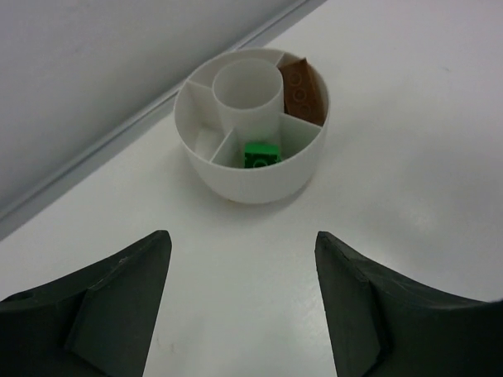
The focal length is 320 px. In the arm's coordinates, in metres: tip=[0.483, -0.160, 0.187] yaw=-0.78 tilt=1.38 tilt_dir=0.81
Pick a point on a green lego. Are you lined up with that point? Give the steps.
Green lego: pixel (260, 155)
Spot straight below the gripper: (270, 309)
Error right in the image: about 0.001 m
Error up in the image: about 0.118 m
Image right, in the arm's axes = (cos(yaw), sin(yaw)) = (cos(-0.78), sin(-0.78)) = (0.711, -0.703)
Image up, in the arm's axes = (-sin(yaw), cos(yaw)) = (0.703, 0.711)
Move = error right * image right + error up * image up = 0.001 * (0.711, -0.703) + 0.118 * (0.703, 0.711) = (0.084, 0.083) m
Goal = tip + move = (0.483, -0.160) + (0.084, 0.083) = (0.567, -0.077) m
Length of the move = sqrt(0.084^2 + 0.083^2) = 0.118 m
Lined up (within 0.02 m)? 0.118 >= 0.02, so no
